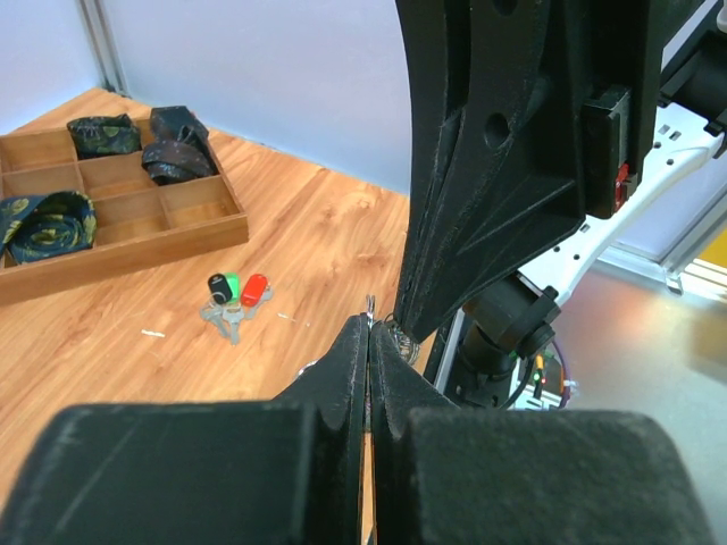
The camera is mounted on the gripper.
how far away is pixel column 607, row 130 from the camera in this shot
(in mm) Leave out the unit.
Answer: 128
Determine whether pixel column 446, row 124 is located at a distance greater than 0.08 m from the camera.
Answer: yes
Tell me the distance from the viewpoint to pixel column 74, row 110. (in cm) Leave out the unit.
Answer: 73.2
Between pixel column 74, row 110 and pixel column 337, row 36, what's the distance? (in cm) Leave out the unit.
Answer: 46.3
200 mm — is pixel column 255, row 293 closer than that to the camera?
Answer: no
